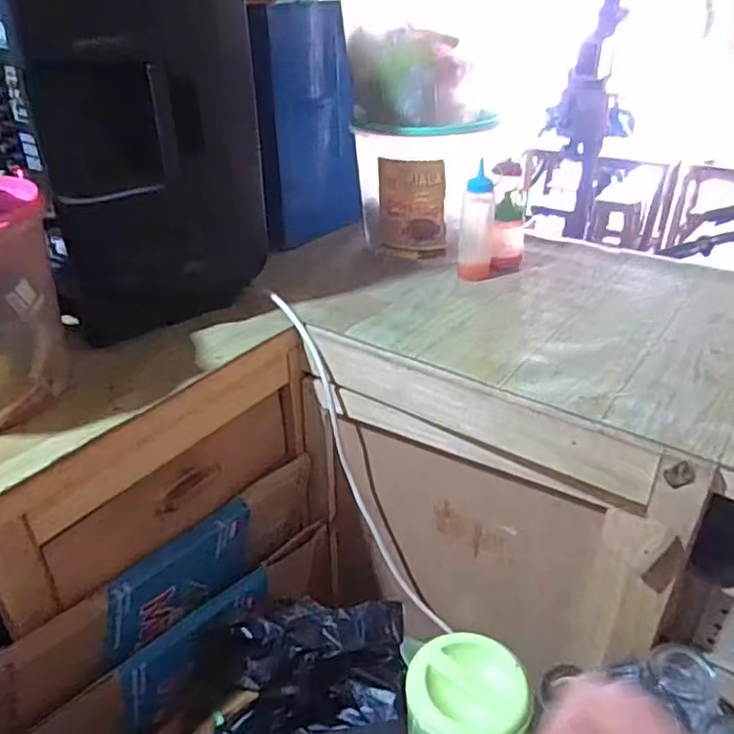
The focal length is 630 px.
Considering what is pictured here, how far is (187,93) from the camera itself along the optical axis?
0.800 metres

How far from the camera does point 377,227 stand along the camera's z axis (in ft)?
3.780

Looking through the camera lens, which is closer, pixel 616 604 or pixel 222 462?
pixel 616 604

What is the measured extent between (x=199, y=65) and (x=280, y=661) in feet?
2.491

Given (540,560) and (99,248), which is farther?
(540,560)

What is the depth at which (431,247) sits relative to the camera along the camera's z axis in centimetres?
112.4

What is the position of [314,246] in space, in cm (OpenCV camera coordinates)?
(-10.5, -23.9, 125.7)

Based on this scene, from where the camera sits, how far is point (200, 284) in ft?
2.995

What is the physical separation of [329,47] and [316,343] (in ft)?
2.223

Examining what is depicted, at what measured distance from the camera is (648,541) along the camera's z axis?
724 millimetres

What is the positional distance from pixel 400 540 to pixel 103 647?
1.620 feet

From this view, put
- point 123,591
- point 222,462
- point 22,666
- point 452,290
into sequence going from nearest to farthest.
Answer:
1. point 22,666
2. point 123,591
3. point 222,462
4. point 452,290

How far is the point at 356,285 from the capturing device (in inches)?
43.12

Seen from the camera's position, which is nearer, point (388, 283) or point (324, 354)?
point (324, 354)

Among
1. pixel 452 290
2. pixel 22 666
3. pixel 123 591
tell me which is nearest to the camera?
pixel 22 666

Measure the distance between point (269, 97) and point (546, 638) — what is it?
38.78 inches

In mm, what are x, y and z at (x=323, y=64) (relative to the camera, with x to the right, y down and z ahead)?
(-89, -607, 1278)

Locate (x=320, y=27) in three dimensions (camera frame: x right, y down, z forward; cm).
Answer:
(-9.1, -65.9, 123.7)

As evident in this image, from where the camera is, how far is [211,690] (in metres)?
0.899

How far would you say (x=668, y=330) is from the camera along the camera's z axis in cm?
91.4

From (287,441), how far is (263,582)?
223 mm

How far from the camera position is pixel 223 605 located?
910mm

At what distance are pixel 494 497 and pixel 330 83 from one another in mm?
896
